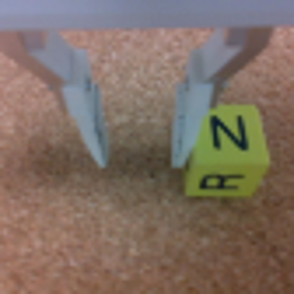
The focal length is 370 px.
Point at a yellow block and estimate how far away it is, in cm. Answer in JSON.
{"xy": [229, 155], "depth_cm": 16.4}
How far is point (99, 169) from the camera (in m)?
0.201
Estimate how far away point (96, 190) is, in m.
0.194
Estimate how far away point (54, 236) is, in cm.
18.1
